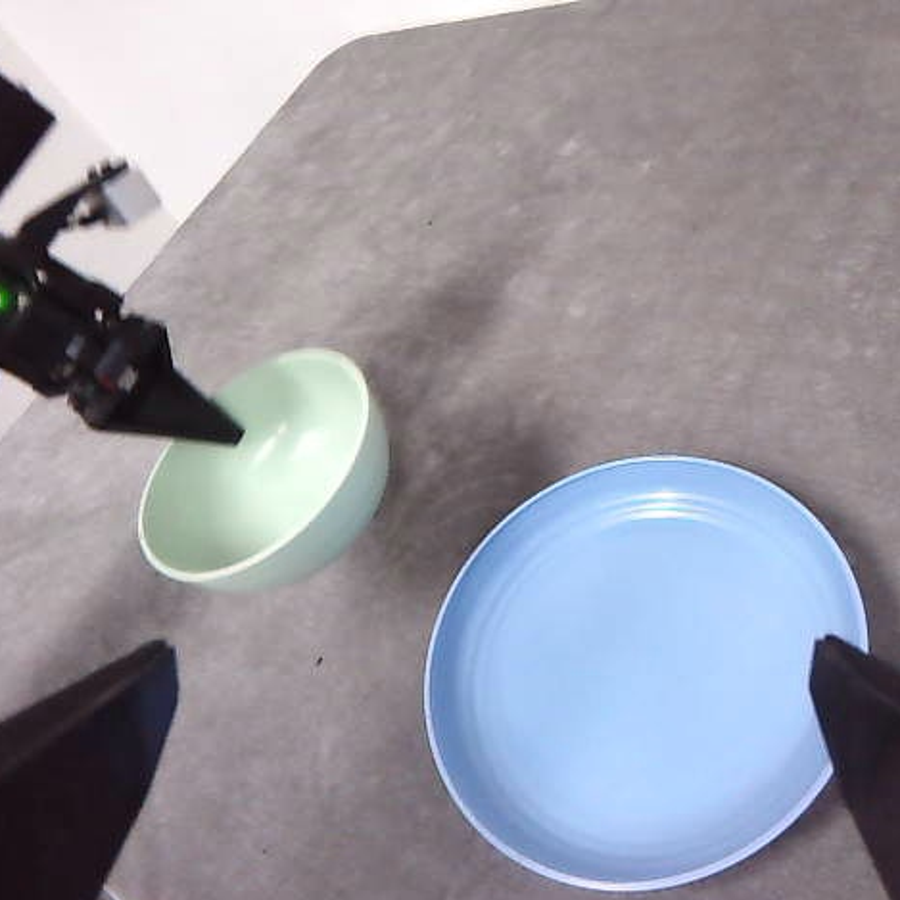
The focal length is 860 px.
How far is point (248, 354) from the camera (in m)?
0.701
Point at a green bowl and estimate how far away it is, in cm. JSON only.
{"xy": [250, 517], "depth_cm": 48.3}
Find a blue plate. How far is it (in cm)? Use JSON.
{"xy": [624, 730], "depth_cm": 38.1}
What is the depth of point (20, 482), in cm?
73.7
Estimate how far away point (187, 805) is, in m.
0.466
